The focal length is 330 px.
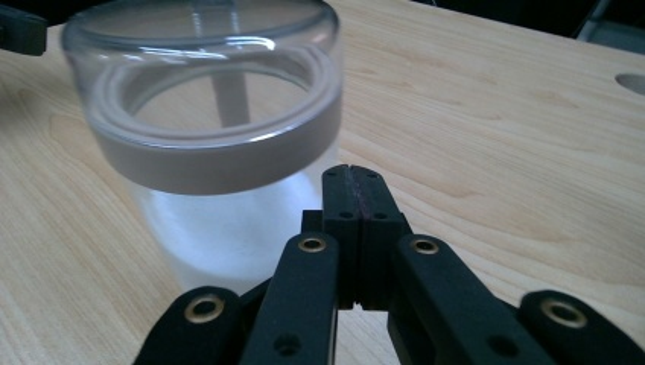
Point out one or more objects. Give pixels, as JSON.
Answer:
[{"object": "pitcher", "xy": [219, 128]}]

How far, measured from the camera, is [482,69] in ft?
1.060

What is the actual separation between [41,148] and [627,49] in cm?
170.1

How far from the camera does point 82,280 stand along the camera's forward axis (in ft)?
0.497

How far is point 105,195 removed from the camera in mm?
190

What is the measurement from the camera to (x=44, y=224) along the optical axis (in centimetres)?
17.4

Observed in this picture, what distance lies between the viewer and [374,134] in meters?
0.240

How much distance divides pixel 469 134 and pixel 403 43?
17.1cm

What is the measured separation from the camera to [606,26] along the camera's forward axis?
47.86 inches

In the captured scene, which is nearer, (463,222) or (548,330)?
(548,330)

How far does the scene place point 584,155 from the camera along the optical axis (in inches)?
8.96

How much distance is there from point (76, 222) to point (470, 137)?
0.832 feet

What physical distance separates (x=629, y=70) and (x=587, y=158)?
0.186 metres

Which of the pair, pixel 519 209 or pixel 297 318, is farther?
pixel 519 209

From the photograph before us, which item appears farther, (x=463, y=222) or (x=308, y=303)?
(x=463, y=222)

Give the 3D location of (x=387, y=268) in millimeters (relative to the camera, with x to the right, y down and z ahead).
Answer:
(16, 21, 80)

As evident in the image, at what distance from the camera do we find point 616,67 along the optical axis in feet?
1.091

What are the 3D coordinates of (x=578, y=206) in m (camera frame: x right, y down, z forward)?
(0.152, 0.014, 0.194)
